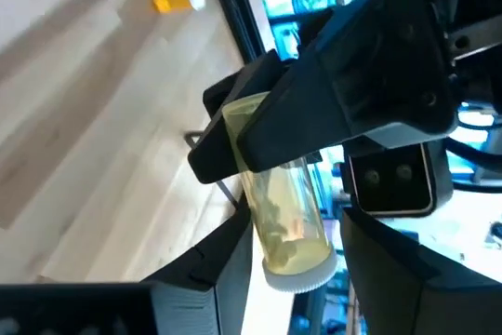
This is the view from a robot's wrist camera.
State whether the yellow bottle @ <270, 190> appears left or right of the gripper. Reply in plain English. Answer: With the gripper as reference, the yellow bottle @ <270, 190> sits to the left.
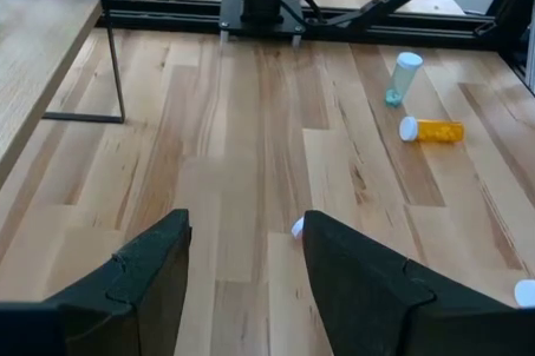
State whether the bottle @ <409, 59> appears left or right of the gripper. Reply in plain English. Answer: With the gripper as reference, the bottle @ <409, 59> sits to the right.
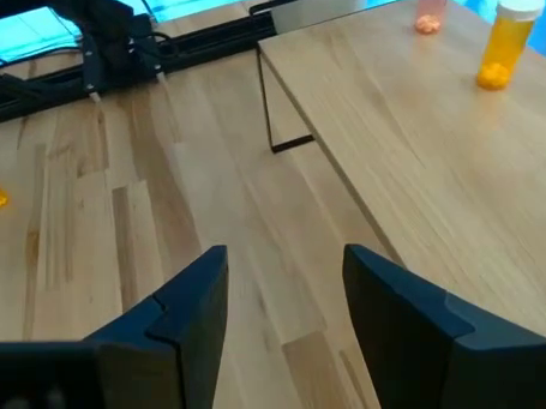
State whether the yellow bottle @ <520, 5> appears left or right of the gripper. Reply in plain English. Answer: With the gripper as reference, the yellow bottle @ <520, 5> sits to the right.
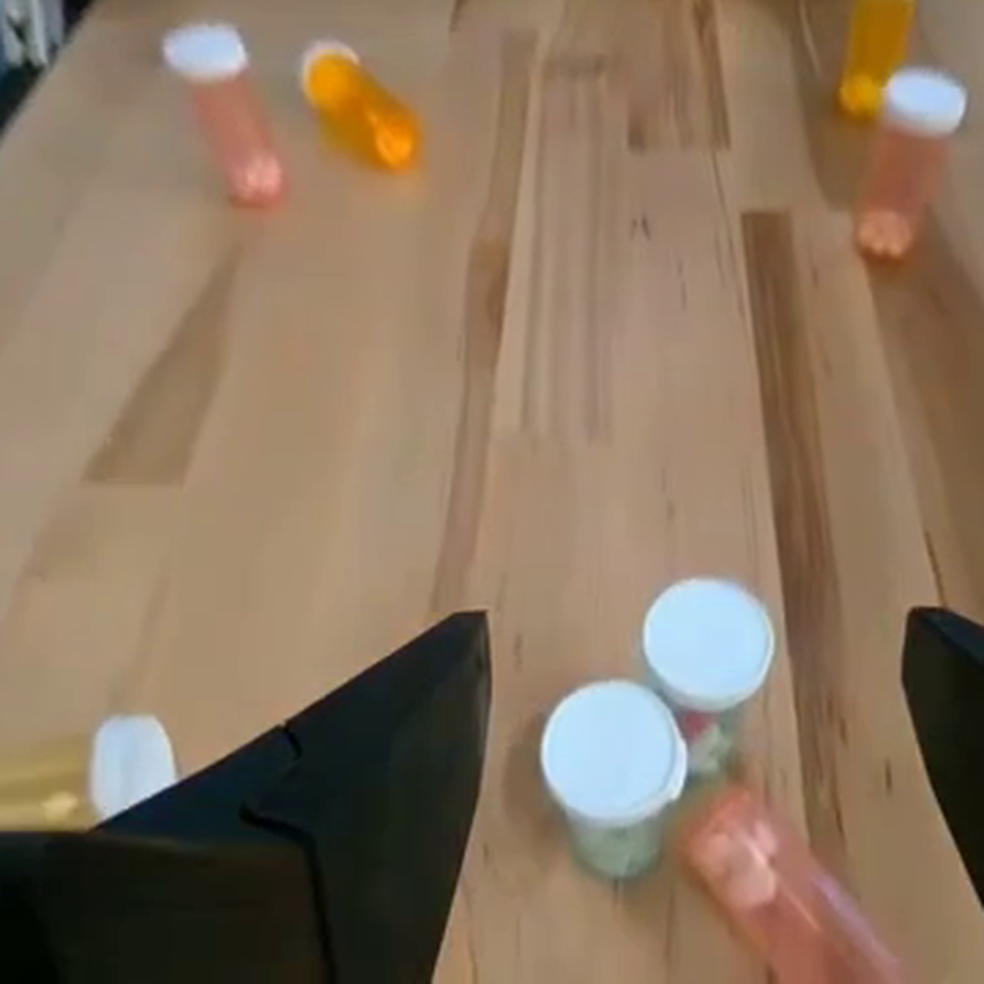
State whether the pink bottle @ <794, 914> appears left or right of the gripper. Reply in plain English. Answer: With the gripper as reference, the pink bottle @ <794, 914> sits to the right.
